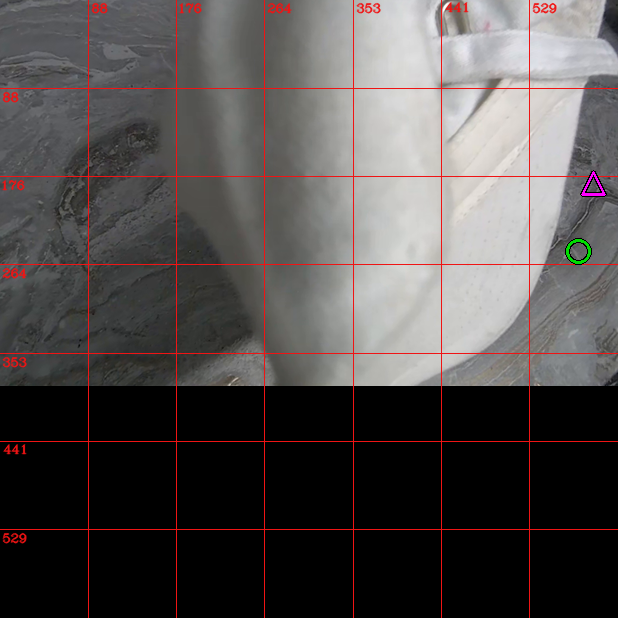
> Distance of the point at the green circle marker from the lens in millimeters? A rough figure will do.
384
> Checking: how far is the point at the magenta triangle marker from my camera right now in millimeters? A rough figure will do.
422
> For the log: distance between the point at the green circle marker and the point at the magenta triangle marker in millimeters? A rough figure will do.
85
